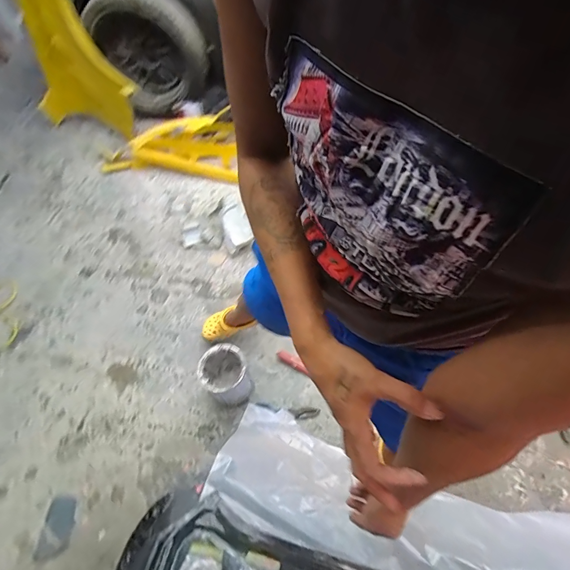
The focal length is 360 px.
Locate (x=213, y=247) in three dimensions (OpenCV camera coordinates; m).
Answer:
(-0.345, -0.181, 1.718)

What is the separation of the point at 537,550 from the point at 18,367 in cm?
178.4

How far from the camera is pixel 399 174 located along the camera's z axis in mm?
206

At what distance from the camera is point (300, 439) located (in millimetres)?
1208

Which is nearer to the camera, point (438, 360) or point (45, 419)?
point (438, 360)

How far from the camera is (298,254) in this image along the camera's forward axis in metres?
0.38

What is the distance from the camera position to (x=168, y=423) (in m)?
1.29

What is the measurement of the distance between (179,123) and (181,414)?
158.7cm

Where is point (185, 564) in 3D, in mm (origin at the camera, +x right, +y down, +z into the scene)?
(-232, 651, 830)

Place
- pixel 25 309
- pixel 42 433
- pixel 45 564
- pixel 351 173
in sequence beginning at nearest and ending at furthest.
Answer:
pixel 351 173, pixel 45 564, pixel 42 433, pixel 25 309

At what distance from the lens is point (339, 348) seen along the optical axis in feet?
1.13

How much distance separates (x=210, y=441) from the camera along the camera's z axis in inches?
49.61

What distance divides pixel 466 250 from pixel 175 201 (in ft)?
6.14

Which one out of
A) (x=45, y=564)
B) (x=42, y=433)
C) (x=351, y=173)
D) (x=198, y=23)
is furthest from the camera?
(x=198, y=23)

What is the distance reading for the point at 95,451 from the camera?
1.24 m

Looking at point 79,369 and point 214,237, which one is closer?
point 79,369

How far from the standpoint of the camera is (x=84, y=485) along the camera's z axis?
1.17 meters

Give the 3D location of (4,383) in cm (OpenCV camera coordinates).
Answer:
(-106.8, 37.5, 135.5)

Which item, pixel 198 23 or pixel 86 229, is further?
pixel 198 23

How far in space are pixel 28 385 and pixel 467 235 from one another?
5.361 ft

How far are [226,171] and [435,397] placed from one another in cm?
190.4

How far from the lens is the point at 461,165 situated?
17.8 cm

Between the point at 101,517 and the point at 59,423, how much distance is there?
0.37 metres
